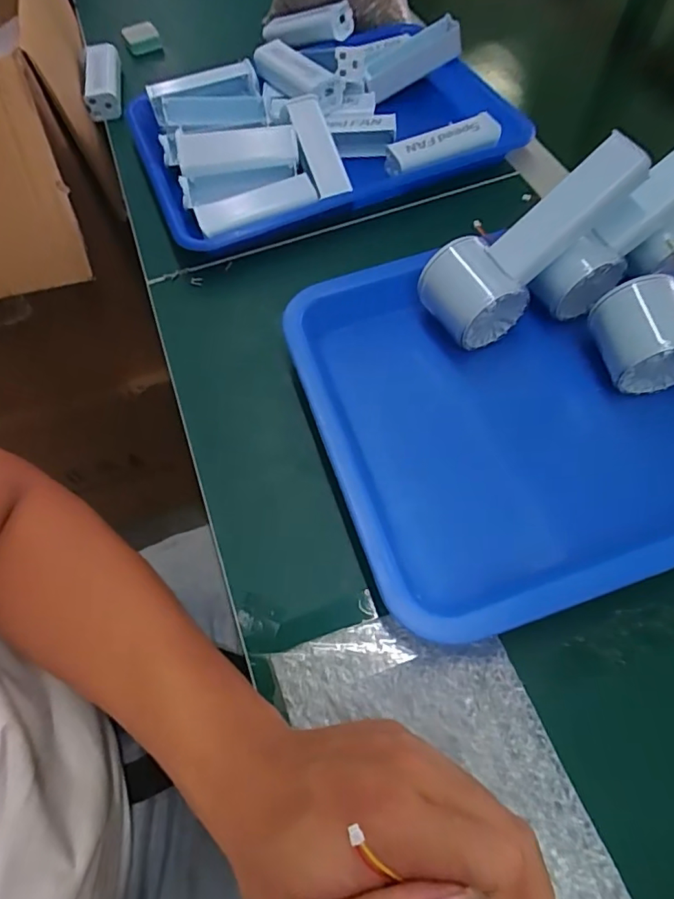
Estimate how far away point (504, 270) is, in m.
0.32
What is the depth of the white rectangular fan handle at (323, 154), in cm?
46.7
